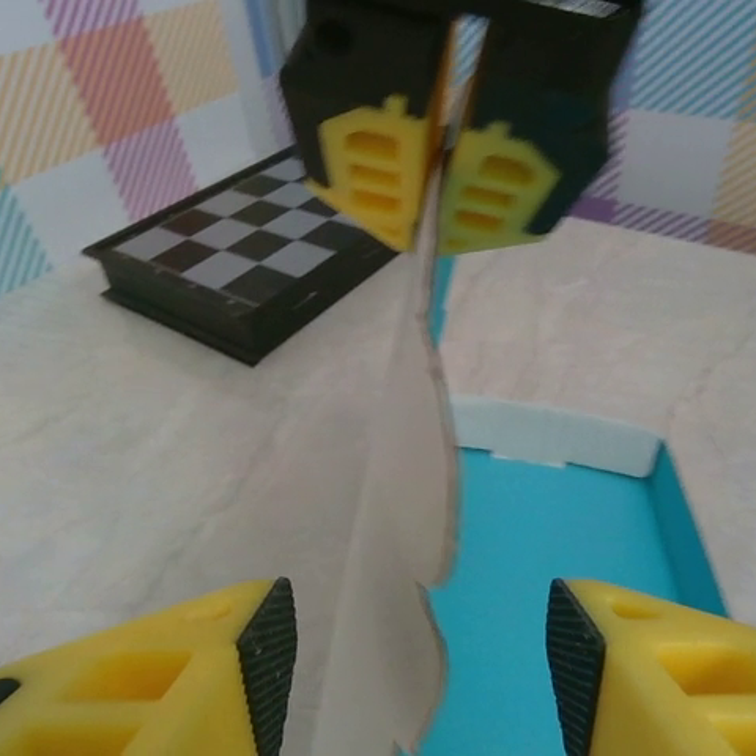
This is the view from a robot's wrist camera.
Operator: What side-to-side motion aligns the claw with the black-and-white checkerboard located at [260, 235], in centimeters?
Robot: 12.0 left
Operator: Along the gripper's forward direction, how far do the fingertips have left to the black-and-white checkerboard located at [260, 235], in centimeters? Digits only.
Robot: 41.6
